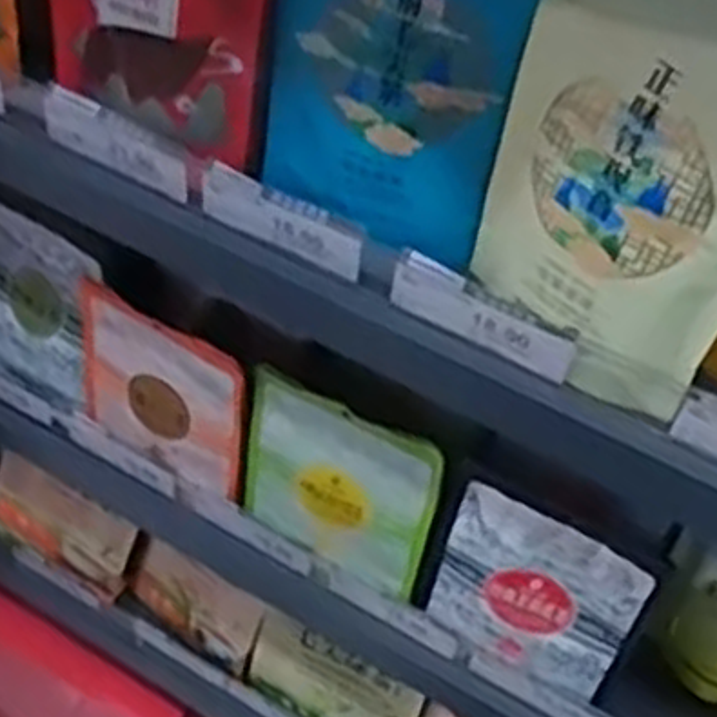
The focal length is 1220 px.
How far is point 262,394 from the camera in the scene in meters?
0.797

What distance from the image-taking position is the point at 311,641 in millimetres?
1001

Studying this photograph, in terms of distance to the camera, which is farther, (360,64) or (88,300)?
(88,300)

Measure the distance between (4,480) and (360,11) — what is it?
647 millimetres

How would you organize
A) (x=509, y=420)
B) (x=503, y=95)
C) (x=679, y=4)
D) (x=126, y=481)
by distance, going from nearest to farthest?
(x=679, y=4), (x=503, y=95), (x=509, y=420), (x=126, y=481)

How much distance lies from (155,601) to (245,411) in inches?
14.48

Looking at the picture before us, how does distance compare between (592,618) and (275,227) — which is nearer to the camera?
(275,227)

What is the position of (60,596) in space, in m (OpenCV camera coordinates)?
(-0.280, 0.224, 1.119)

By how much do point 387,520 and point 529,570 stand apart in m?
0.101

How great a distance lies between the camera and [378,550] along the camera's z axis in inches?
32.86

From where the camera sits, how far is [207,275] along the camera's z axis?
32.14 inches

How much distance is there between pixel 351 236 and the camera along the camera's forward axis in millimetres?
655

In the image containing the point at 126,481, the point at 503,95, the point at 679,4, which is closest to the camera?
the point at 679,4

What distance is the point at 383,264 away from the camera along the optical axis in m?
0.657

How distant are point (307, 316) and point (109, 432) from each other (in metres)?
0.195

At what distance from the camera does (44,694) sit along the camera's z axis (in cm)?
150.7

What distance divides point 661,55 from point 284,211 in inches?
8.30

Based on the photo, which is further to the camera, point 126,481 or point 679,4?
point 126,481

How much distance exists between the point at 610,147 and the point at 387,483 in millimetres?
301

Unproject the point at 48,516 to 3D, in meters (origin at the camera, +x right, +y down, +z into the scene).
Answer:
(-0.293, 0.149, 1.125)

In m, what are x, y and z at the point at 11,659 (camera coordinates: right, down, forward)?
(-0.436, 0.380, 1.483)

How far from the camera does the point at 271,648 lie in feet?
3.365

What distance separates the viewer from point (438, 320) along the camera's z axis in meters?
0.651
